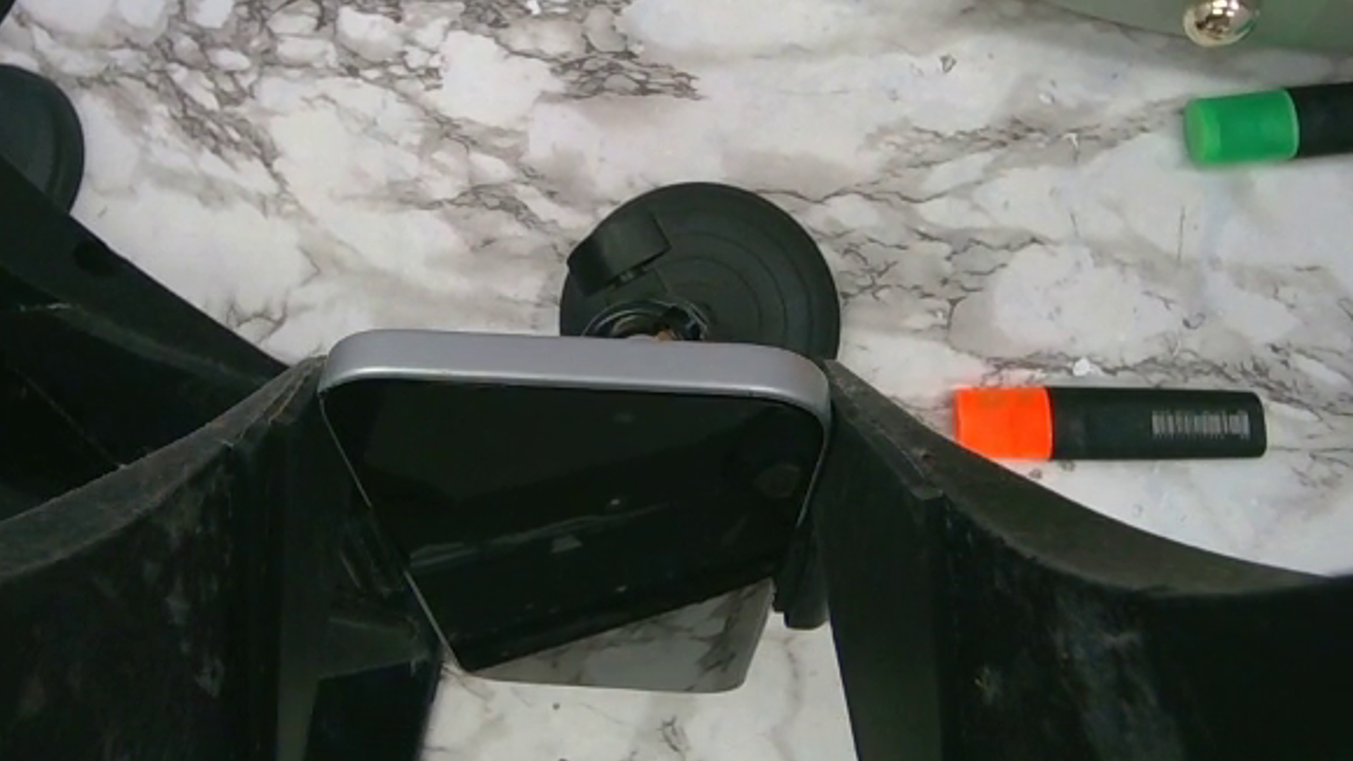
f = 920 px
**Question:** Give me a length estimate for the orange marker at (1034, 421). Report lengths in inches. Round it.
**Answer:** 4in.

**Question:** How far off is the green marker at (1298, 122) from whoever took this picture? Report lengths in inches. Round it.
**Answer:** 13in.

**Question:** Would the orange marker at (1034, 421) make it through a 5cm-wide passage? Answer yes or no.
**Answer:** Yes.

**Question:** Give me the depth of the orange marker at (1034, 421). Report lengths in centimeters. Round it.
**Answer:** 34cm.

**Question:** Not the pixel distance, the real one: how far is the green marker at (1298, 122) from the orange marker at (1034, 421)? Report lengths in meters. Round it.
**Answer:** 0.15m.

